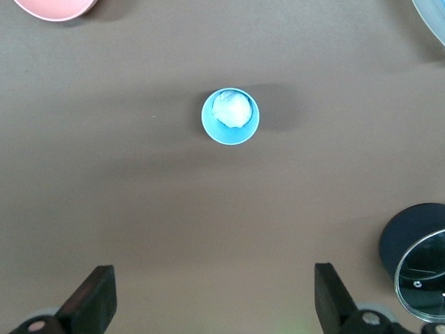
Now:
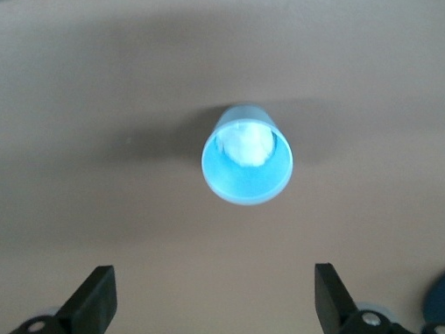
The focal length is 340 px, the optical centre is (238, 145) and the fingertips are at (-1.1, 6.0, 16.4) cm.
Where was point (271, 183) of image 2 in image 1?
[247, 134]
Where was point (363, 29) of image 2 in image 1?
[307, 35]
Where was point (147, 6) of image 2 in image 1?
[168, 25]
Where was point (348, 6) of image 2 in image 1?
[295, 21]
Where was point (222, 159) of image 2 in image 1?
[216, 122]
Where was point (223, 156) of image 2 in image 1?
[217, 121]
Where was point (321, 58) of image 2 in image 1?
[280, 55]
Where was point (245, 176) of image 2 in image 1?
[232, 133]
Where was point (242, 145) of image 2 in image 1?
[229, 113]
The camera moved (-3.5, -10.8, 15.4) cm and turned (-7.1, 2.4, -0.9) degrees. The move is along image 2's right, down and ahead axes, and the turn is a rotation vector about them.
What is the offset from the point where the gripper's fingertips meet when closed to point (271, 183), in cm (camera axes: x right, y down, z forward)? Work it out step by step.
In image 1: (247, 134)
Lens distortion: small
Corrected for the turn = (247, 134) rotated by (7.1, -2.4, 0.9) degrees = (233, 91)
Parallax in y = 91 − 183 = -92 px
Pixels from centre = 91 − 145 = -54 px
Depth = (focal length × move down − pixels from centre × move ahead) ÷ parallax = (340 × (-10.8) − (-54) × 15.4) ÷ (-92) = (-3672 − (-831.6)) ÷ (-92) = -2840.4 ÷ (-92) = 30.9 cm
Right of the camera = (x − centre x) × depth ÷ focal length = (271 − 238) × 30.9 ÷ 340 = 3.0 cm
Down from the camera = (y − centre y) × depth ÷ focal length = (183 − 145) × 30.9 ÷ 340 = 3.5 cm
Offset = (right, down, depth) − fingertips = (3.0, 3.5, 30.9) − (-1.1, 6.0, 16.4) = (4.1, -2.5, 14.5) cm
Between the fingers? no
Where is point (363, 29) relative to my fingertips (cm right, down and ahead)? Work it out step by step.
In image 1: (307, 35)
Lens distortion: small
Corrected for the turn = (307, 35) rotated by (7.1, -2.4, 0.9) degrees = (297, -12)
Parallax in x = 297 − 363 = -66 px
Pixels from centre = 297 − 238 = 59 px
Depth = (focal length × move right − pixels from centre × move ahead) ÷ parallax = (340 × (-3.5) − 59 × 15.4) ÷ (-66) = (-1190 − 908.6) ÷ (-66) = -2098.6 ÷ (-66) = 31.8 cm
Right of the camera = (x − centre x) × depth ÷ focal length = (363 − 238) × 31.8 ÷ 340 = 11.7 cm
Down from the camera = (y − centre y) × depth ÷ focal length = (29 − 145) × 31.8 ÷ 340 = -10.8 cm
Offset = (right, down, depth) − fingertips = (11.7, -10.8, 31.8) − (-1.1, 6.0, 16.4) = (12.8, -16.8, 15.4) cm
Between the fingers? no
